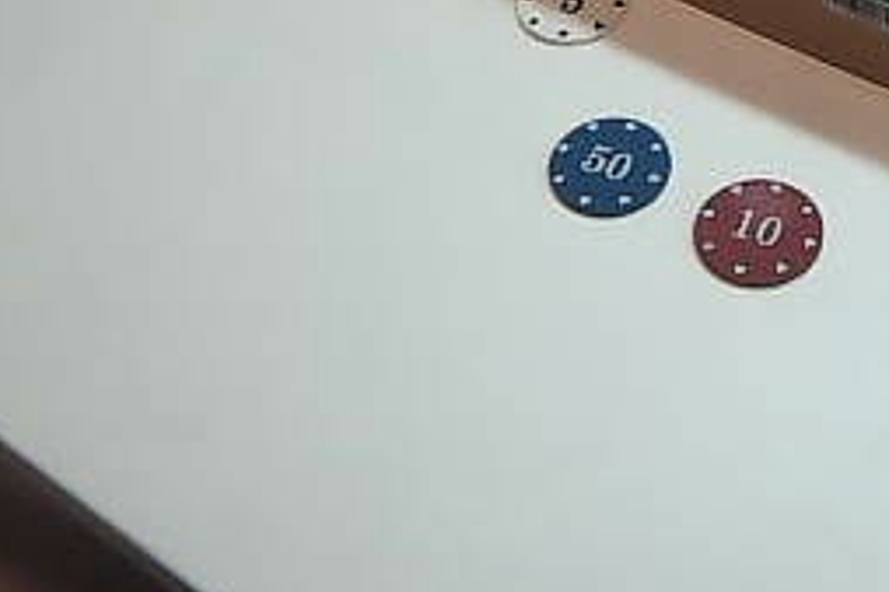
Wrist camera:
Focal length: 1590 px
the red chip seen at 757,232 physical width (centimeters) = 3.7
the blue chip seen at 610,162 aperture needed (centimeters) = 3.7
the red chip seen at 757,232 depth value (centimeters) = 47.3
